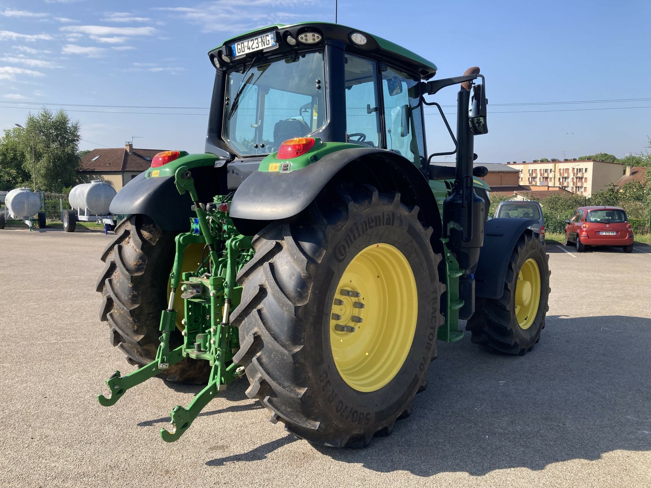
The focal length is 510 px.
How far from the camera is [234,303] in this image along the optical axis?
3.14 m

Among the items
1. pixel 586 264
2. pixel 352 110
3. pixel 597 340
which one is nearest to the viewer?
pixel 352 110

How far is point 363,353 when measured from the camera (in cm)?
342

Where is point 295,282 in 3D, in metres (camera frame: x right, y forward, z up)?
(-0.16, 2.64, -0.20)

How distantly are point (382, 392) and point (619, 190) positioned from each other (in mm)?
38153

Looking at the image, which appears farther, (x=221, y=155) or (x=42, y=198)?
(x=42, y=198)

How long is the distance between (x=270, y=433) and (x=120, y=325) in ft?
4.48

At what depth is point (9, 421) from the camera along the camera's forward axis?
10.9 ft

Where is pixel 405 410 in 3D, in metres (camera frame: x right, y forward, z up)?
(0.52, 3.32, -1.09)

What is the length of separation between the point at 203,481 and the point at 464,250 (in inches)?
107

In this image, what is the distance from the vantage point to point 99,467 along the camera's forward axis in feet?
9.04

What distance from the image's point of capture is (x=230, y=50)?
12.8 ft

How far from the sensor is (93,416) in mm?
3432

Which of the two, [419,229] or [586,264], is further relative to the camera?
[586,264]

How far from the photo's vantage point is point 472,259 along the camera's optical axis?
4312mm

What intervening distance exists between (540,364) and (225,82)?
3.79m

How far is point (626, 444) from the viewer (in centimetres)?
314

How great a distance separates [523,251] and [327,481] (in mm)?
3215

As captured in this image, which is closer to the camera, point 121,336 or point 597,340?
point 121,336

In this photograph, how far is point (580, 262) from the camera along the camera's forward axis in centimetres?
1387

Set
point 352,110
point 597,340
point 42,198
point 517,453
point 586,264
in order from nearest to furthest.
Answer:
1. point 517,453
2. point 352,110
3. point 597,340
4. point 586,264
5. point 42,198

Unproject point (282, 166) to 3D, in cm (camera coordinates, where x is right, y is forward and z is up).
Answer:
(-24, 285, 44)

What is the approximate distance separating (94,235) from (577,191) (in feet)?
248
